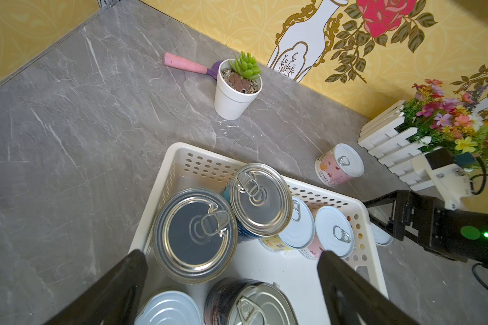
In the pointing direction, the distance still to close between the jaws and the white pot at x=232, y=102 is 30cm.
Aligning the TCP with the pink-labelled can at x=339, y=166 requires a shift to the right.
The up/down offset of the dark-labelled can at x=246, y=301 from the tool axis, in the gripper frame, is 10cm down.
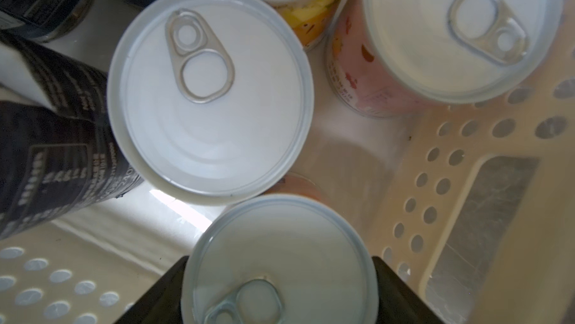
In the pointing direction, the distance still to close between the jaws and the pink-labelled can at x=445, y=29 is 3cm.
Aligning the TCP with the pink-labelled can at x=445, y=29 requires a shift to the right.
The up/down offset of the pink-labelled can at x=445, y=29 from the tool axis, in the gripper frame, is 9cm up.
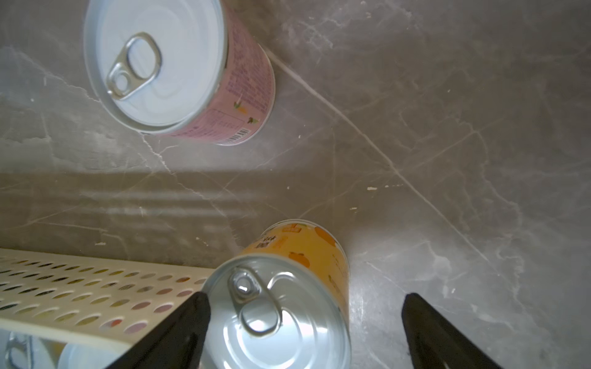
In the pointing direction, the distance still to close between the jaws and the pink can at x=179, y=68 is 4cm.
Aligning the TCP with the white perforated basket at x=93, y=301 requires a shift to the left.
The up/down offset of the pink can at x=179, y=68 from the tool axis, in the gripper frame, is 9cm up.
